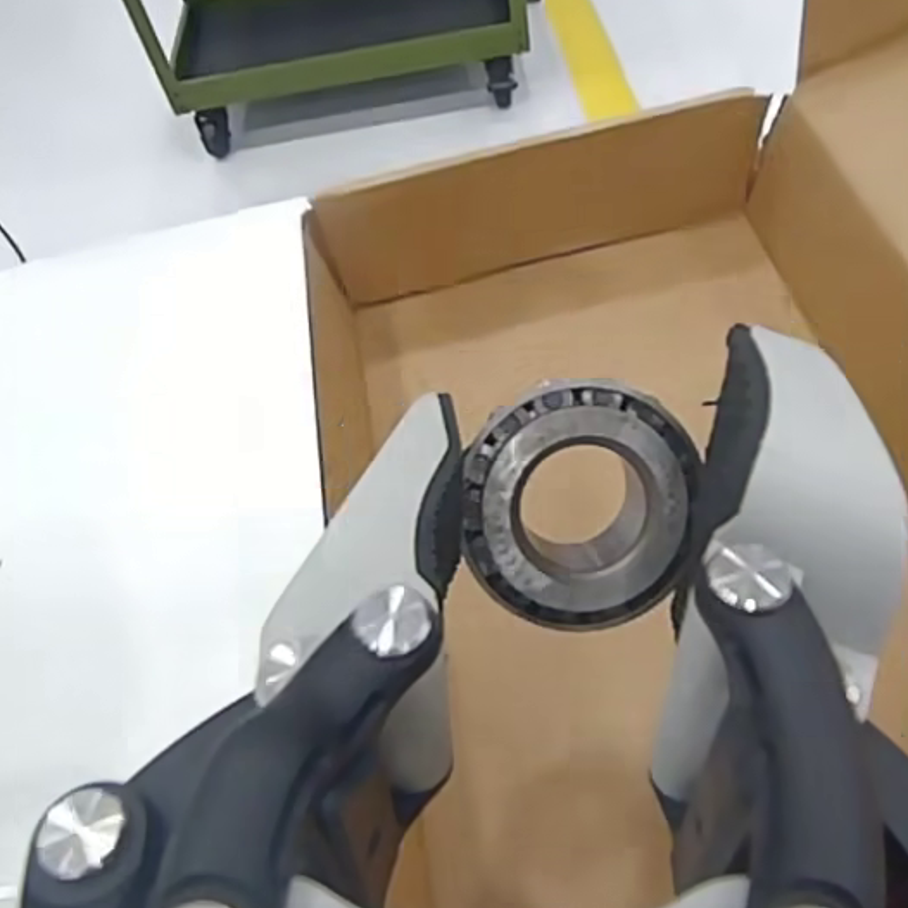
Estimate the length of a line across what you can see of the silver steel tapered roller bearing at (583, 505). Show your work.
True size ≈ 3.7 cm
Endpoints: (583, 380), (583, 630)
Size in pixels = 630 - 380 = 250 px
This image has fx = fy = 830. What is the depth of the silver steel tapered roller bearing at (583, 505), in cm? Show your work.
Distance from the camera = focal length × true size / size in pixels = 830 × 3.7 / 250 = 12.3 cm
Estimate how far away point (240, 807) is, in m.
0.068
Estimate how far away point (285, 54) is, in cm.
138.0
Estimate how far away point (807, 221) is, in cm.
35.0
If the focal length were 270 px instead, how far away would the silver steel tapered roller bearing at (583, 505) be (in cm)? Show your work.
Distance from the camera = focal length × true size / size in pixels = 270 × 3.7 / 250 = 4.0 cm
